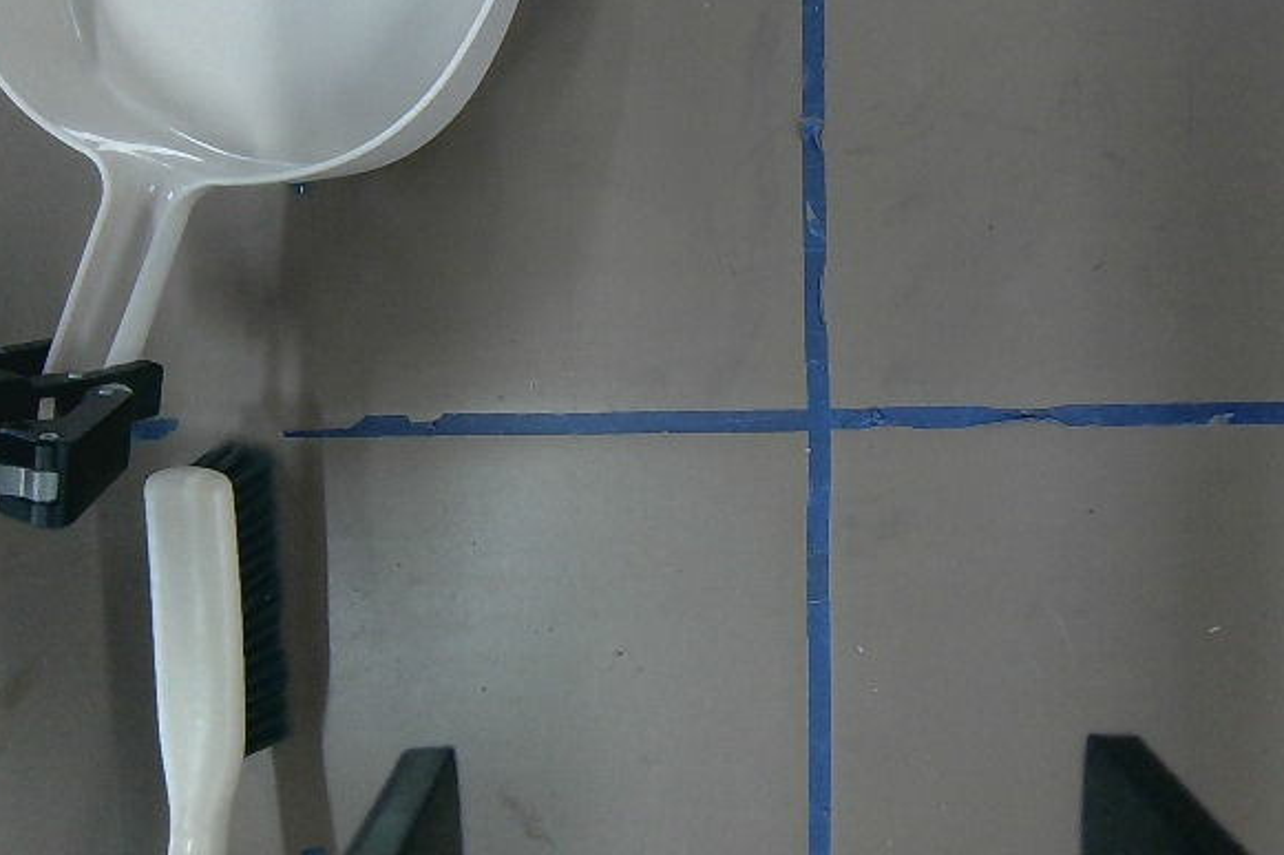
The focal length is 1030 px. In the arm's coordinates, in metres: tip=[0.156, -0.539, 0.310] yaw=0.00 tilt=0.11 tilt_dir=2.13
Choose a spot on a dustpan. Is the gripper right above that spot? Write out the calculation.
Dustpan: at (204, 25)
Where the gripper would land: (756, 507)
Gap right in the image ~ -0.245 m
Gap up in the image ~ 0.224 m
Image right, in the arm's axes = (cos(yaw), sin(yaw)) = (cos(0.00), sin(0.00)) = (1.000, 0.000)
Image up, in the arm's axes = (-sin(yaw), cos(yaw)) = (0.000, 1.000)
Move = gap right * image right + gap up * image up = -0.245 * (1.000, 0.000) + 0.224 * (0.000, 1.000) = (-0.245, 0.224) m
New position = tip + move = (0.156, -0.539) + (-0.245, 0.224) = (-0.089, -0.315) m
Distance to move = sqrt((-0.245)**2 + 0.224**2) = 0.332 m
Lined up (within 0.02 m)? 0.332 >= 0.02, so no
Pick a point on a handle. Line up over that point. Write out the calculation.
Handle: at (144, 208)
Where the gripper would land: (756, 507)
Gap right in the image ~ -0.245 m
Gap up in the image ~ 0.134 m
Image right, in the arm's axes = (cos(yaw), sin(yaw)) = (cos(0.00), sin(0.00)) = (1.000, 0.000)
Image up, in the arm's axes = (-sin(yaw), cos(yaw)) = (0.000, 1.000)
Move = gap right * image right + gap up * image up = -0.245 * (1.000, 0.000) + 0.134 * (0.000, 1.000) = (-0.245, 0.134) m
New position = tip + move = (0.156, -0.539) + (-0.245, 0.134) = (-0.089, -0.405) m
Distance to move = sqrt((-0.245)**2 + 0.134**2) = 0.279 m
Lined up to begin with (within 0.02 m)? 0.279 >= 0.02, so no
